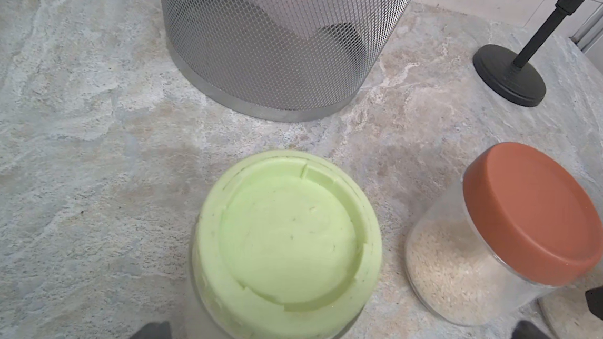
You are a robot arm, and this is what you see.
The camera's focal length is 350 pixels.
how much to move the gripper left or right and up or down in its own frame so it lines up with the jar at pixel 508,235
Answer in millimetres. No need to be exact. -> Move 94 mm to the right and 47 mm down.
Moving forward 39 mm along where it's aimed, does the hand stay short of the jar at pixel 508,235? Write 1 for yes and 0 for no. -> 1
